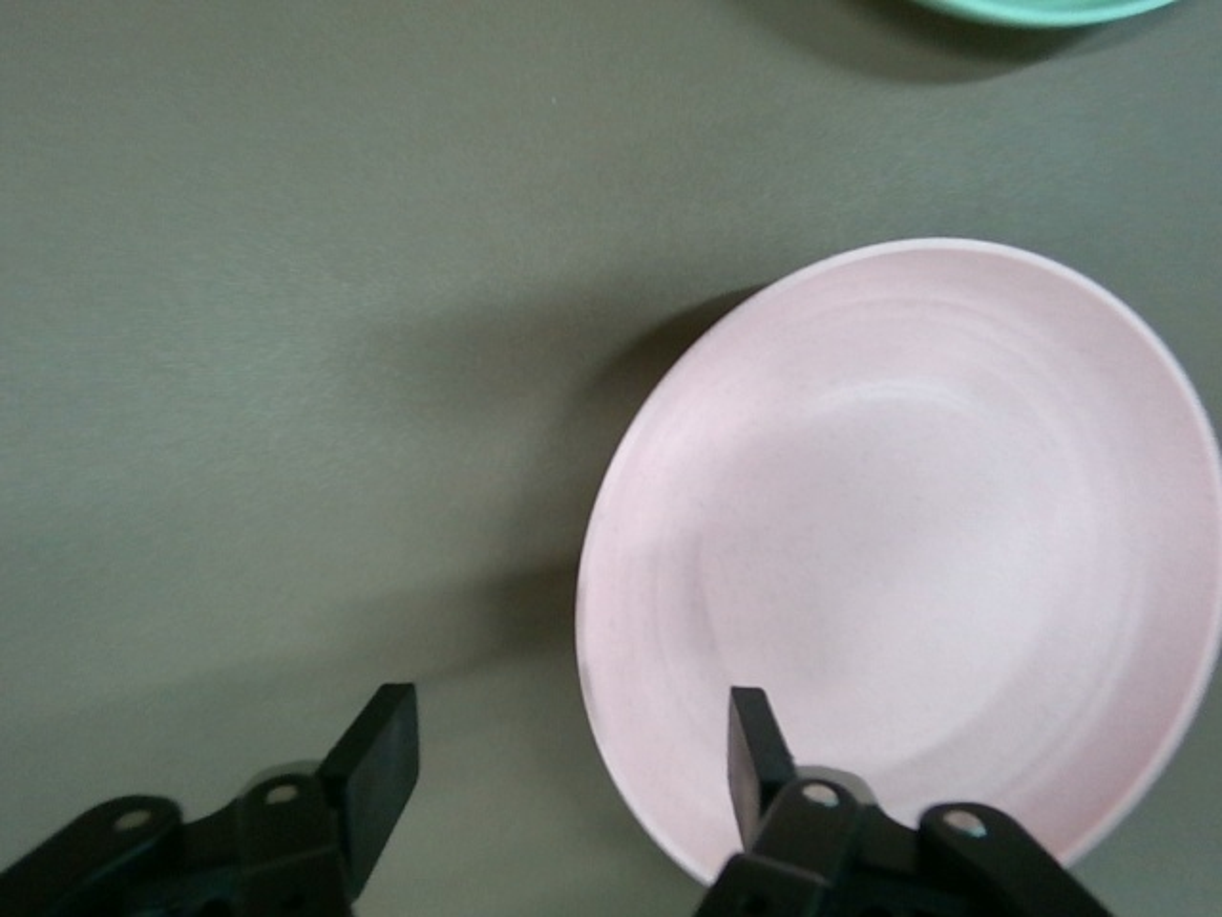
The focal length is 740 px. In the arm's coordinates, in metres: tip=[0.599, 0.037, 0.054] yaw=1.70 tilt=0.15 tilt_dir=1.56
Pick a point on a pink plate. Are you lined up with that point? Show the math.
Pink plate: at (909, 505)
Going straight down, the gripper lands at: (553, 651)
Error right in the picture ~ 0.112 m
Error up in the picture ~ 0.041 m
Picture right, in the arm's axes = (cos(yaw), sin(yaw)) = (cos(1.70), sin(1.70)) = (-0.129, 0.992)
Picture up, in the arm's axes = (-sin(yaw), cos(yaw)) = (-0.992, -0.129)
Move = error right * picture right + error up * picture up = 0.112 * (-0.129, 0.992) + 0.041 * (-0.992, -0.129) = (-0.055, 0.106) m
Goal = tip + move = (0.599, 0.037) + (-0.055, 0.106) = (0.544, 0.143) m
Distance to move = sqrt((-0.055)**2 + 0.106**2) = 0.119 m
Lined up (within 0.02 m)? 0.119 >= 0.02, so no
